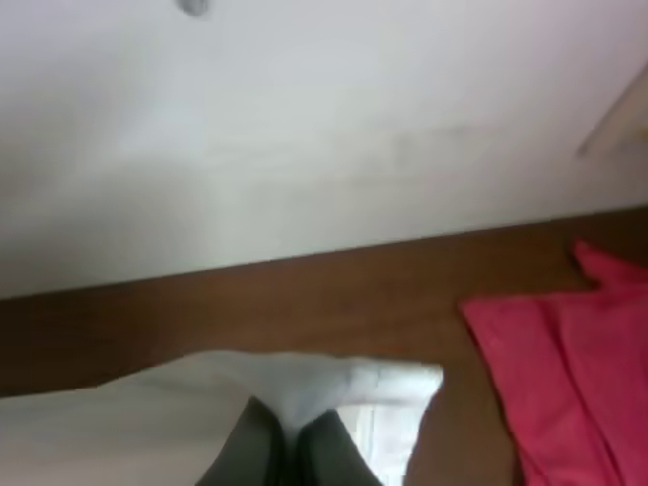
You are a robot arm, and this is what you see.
[INFO] the surface at [135, 60] to the surface at [47, 288] straight line: 361mm
[INFO] viewer distance to the surface at [419, 107]: 378mm
[INFO] lens-to-surface at [467, 80] distance: 361mm
